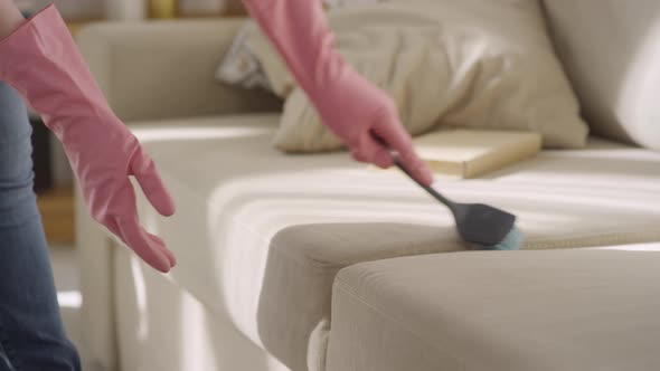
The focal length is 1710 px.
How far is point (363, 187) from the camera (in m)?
2.450
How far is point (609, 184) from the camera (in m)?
2.457
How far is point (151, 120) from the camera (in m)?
3.167
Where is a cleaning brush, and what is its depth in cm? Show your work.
Location: (474, 219)
Edge pixels: (376, 140), (518, 248)
Span in the image = √((518 − 376)² + (248 − 140)²) = 178 px
Actual span ≈ 22.5 cm
Distance = focal length × actual span / span in the image = 1710 × 22.5 / 178 = 216.2 cm
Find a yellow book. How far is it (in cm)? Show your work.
Location: (475, 150)
Edge pixels: (418, 153), (540, 146)
Span in the image = √((540 − 418)² + (153 − 146)²) = 122 px
Actual span ≈ 18.7 cm
Distance = focal length × actual span / span in the image = 1710 × 18.7 / 122 = 262.1 cm
